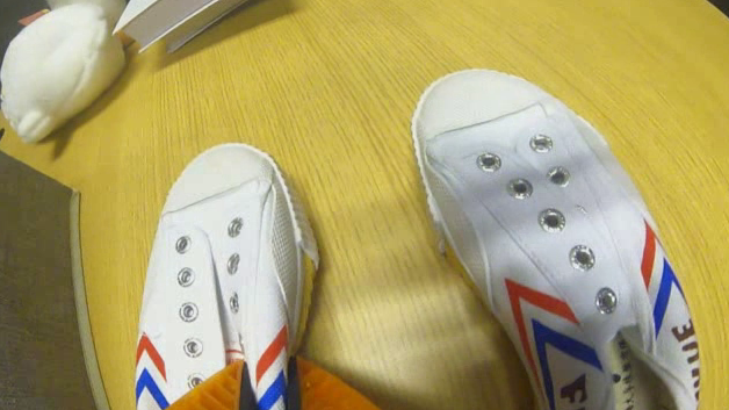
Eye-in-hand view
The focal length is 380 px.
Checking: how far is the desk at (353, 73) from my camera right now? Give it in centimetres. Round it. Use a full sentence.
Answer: Relative to the camera, the desk at (353, 73) sits at a depth of 26 cm.
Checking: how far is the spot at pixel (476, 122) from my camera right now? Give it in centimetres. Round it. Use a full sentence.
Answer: Relative to the camera, the spot at pixel (476, 122) sits at a depth of 16 cm.
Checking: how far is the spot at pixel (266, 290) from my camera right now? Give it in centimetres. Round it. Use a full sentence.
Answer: Relative to the camera, the spot at pixel (266, 290) sits at a depth of 14 cm.
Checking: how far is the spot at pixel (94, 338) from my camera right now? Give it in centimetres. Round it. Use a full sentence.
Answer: Relative to the camera, the spot at pixel (94, 338) sits at a depth of 20 cm.
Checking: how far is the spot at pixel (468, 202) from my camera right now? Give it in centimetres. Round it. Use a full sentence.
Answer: Relative to the camera, the spot at pixel (468, 202) sits at a depth of 15 cm.
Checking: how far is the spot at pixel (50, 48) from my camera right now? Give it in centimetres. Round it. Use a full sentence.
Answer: Relative to the camera, the spot at pixel (50, 48) sits at a depth of 26 cm.
